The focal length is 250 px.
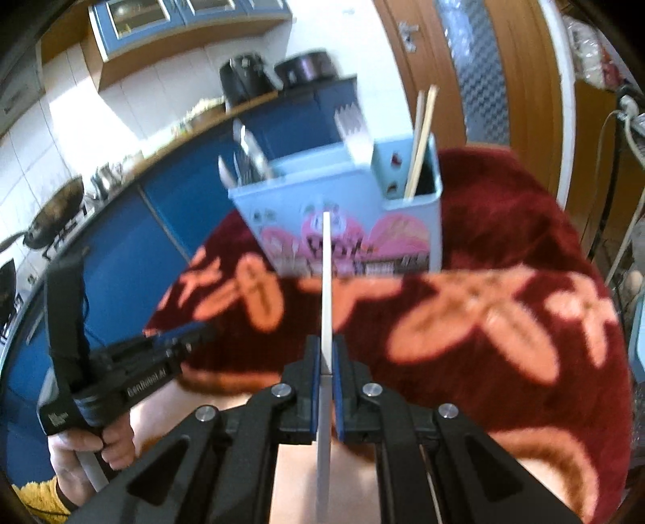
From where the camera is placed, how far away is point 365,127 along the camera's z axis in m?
0.188

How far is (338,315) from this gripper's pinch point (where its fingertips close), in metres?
0.086

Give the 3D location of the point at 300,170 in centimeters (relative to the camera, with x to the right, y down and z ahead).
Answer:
(-2.4, -11.5, 24.0)

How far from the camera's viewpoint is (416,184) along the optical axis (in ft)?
0.630

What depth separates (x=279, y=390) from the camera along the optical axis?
0.257 ft

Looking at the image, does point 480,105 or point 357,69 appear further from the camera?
point 357,69

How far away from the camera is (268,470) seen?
4.9cm

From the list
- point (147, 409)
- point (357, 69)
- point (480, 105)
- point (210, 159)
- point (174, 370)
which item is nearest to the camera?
point (174, 370)

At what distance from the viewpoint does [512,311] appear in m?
0.153

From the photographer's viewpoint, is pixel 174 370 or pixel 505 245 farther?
pixel 505 245

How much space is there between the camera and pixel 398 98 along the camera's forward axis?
3.406ft

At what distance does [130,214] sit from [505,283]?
76.9 centimetres

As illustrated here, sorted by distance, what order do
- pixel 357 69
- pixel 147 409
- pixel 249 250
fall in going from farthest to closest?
1. pixel 357 69
2. pixel 249 250
3. pixel 147 409

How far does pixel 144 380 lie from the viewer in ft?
0.379

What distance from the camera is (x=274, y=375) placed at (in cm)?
19.2

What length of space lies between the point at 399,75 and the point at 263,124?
32.35 inches

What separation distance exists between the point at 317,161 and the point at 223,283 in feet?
0.629

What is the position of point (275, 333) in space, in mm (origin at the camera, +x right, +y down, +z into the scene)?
(-43, 50, 221)

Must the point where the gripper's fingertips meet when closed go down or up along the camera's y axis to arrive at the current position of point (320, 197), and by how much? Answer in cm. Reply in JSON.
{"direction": "up", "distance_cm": 10.1}

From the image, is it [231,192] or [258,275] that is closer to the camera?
[231,192]

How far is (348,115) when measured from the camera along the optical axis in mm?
185

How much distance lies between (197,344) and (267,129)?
855 millimetres

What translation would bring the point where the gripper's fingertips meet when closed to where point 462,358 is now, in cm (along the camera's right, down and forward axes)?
(9.7, 1.9, 1.9)

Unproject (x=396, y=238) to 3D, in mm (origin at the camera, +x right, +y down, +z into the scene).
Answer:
(61, -34, 198)

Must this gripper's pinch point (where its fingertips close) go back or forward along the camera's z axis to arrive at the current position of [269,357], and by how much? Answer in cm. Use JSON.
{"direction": "forward", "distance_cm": 7.6}

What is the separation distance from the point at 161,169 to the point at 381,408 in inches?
29.26

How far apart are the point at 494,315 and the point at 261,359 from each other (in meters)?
0.199
